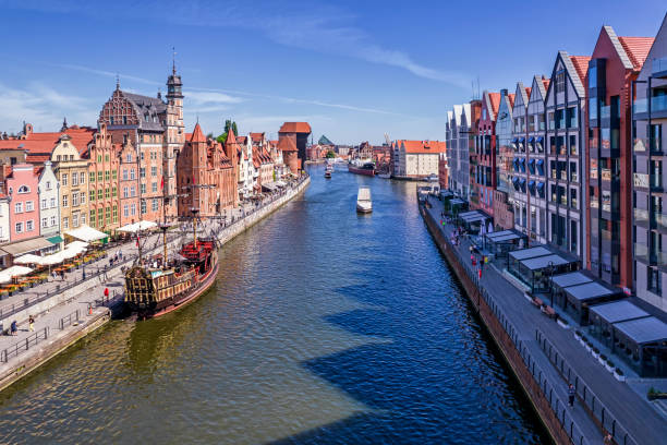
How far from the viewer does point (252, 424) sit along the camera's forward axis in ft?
92.5

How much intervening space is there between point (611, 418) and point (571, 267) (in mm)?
23014

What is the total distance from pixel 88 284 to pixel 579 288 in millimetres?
39865

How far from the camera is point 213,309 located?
159ft

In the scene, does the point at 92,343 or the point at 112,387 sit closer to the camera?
the point at 112,387

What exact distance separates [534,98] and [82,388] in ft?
154

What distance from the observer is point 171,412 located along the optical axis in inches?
1166

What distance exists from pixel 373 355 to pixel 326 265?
2812 centimetres

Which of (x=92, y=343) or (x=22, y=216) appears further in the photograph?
(x=22, y=216)

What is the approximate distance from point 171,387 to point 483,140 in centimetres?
5985

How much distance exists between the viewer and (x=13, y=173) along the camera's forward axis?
54812 millimetres

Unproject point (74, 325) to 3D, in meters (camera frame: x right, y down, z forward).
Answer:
(-18.38, 7.32, 39.91)

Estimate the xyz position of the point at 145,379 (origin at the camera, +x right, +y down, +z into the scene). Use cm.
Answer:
(-1143, 951, 3416)

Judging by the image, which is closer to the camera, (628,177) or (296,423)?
(296,423)

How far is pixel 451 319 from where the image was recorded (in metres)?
44.7

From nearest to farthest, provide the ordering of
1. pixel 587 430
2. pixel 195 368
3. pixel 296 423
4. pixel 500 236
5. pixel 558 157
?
pixel 587 430, pixel 296 423, pixel 195 368, pixel 558 157, pixel 500 236

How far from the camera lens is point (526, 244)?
56.4m

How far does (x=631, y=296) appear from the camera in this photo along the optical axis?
35.3 meters

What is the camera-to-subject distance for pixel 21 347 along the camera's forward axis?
35.1m

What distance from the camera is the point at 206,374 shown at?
113 feet

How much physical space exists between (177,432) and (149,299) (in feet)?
62.5

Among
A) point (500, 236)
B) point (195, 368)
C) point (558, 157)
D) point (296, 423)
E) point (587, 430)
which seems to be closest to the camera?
point (587, 430)

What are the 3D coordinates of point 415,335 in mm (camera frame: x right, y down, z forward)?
(5968, 8181, 40750)
